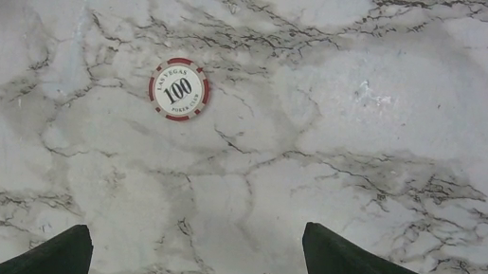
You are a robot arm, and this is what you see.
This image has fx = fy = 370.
<question>How wide is the red-and-white poker chip, for grasping purposes in metres? Digits only.</question>
<answer>0.039</answer>
